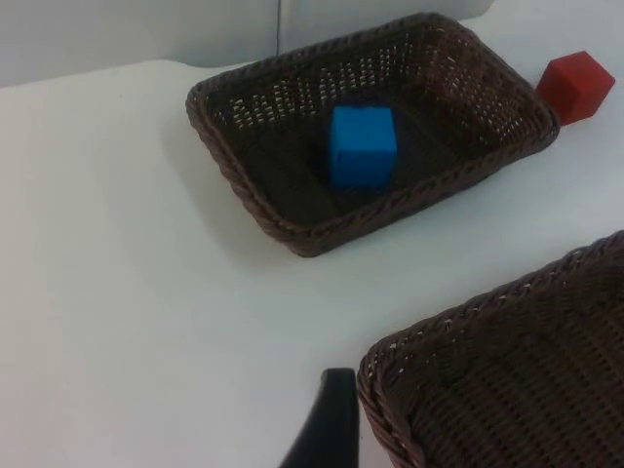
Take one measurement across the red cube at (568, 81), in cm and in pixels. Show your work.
Actual span ≈ 7.2 cm
Opposite edges: (550, 63), (597, 110)
Span in the image = √((597 − 550)² + (110 − 63)²) = 66 px
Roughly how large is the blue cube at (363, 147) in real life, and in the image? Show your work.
Actual span ≈ 6.8 cm
Opposite edges: (363, 107), (363, 186)
Span in the image = 186 − 107 = 79 px
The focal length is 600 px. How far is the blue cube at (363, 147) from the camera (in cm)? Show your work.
Distance = focal length × actual span / span in the image = 600 × 6.8 / 79 = 51.6 cm
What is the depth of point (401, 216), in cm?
52.3
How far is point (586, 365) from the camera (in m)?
0.46
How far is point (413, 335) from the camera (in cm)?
40.3
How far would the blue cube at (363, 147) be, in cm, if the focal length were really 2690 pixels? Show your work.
Distance = focal length × actual span / span in the image = 2690 × 6.8 / 79 = 231.5 cm
